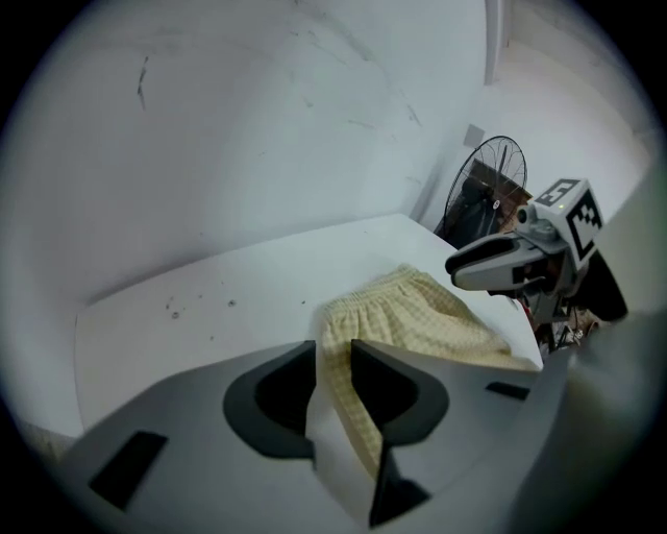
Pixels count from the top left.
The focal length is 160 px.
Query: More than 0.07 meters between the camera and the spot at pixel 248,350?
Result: Yes.
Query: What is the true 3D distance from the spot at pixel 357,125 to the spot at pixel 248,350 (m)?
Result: 0.326 meters.
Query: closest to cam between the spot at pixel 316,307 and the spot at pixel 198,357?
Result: The spot at pixel 198,357.
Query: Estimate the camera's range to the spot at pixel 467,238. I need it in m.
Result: 0.866 meters.
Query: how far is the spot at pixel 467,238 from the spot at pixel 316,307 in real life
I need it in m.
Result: 1.172 meters.
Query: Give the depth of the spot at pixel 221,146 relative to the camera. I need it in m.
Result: 0.104 meters.
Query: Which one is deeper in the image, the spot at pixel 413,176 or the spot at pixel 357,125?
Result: The spot at pixel 413,176.
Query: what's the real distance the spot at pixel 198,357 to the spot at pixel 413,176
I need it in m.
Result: 0.705 meters.
